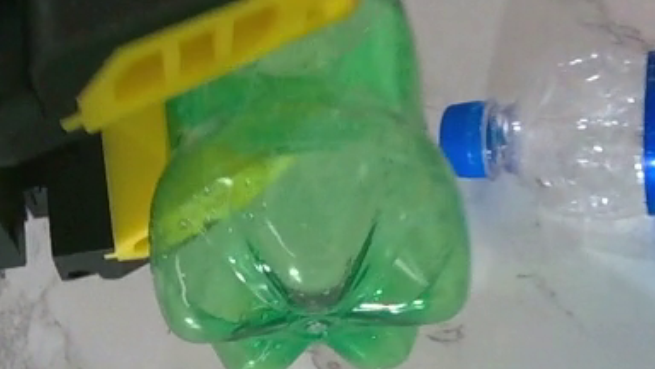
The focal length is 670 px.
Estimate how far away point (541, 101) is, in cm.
24.0
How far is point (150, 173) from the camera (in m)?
0.177
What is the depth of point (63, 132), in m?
0.106
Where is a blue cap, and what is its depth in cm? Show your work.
Pixel: (463, 134)
Edge pixels: (463, 103), (463, 176)
Apparent size = 176 - 103 = 73 px
Actual size: about 2.8 cm
Depth = focal length * actual size / apparent size = 670 * 2.8 / 73 = 25.7 cm
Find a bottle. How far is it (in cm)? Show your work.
Pixel: (618, 134)
Edge pixels: (616, 48), (625, 217)
Apparent size = sqrt((625 - 616)^2 + (217 - 48)^2) = 169 px
Actual size: about 5.7 cm
Depth = focal length * actual size / apparent size = 670 * 5.7 / 169 = 22.6 cm
